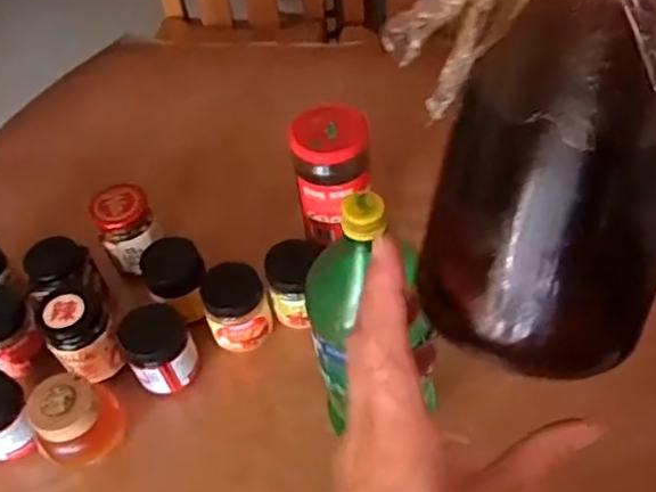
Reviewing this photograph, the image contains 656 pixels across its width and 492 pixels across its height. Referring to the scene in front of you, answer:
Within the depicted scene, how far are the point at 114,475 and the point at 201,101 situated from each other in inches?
21.74

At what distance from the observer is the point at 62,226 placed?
93.4 centimetres

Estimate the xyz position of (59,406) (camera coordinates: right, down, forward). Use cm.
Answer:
(-24.7, 14.9, 64.6)

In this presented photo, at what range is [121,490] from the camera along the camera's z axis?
0.690 m

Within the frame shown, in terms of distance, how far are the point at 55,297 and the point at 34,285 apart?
0.079 m

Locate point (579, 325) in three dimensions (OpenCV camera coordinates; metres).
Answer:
(0.095, 0.030, 0.255)

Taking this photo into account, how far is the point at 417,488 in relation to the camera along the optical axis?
0.816 feet

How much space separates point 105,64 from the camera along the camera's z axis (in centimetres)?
114.1

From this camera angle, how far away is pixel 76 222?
0.939m

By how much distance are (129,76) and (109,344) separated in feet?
1.698

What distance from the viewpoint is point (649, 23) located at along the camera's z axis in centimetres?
21.3

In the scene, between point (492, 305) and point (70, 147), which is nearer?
point (492, 305)

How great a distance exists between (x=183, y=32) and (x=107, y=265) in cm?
99.3

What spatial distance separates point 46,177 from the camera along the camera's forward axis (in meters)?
0.996

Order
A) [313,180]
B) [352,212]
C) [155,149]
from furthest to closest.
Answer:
[155,149], [313,180], [352,212]

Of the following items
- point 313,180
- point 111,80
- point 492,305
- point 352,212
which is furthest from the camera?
point 111,80

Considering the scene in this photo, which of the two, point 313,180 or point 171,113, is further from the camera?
point 171,113

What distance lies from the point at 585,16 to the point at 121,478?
24.96 inches

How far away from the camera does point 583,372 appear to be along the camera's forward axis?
263 millimetres

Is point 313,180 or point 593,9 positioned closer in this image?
point 593,9

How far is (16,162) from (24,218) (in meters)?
0.126

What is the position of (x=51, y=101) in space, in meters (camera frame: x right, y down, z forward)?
(-0.422, -0.218, 1.116)

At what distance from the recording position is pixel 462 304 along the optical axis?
26.2 centimetres
